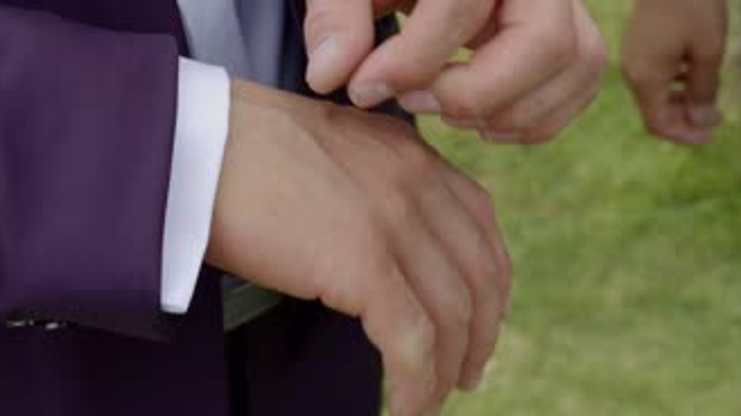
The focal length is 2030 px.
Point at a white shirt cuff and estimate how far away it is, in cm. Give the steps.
Position in the image: (193, 179)
Endpoints: (175, 313), (206, 64)
Size in pixels = √((206 − 175)² + (313 − 64)²) = 251 px
Real size ≈ 9.0 cm
Depth = focal length × real size / size in pixels = 2030 × 9.0 / 251 = 72.8 cm
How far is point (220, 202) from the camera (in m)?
0.732
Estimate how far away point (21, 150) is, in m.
0.711
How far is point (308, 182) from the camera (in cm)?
73.4
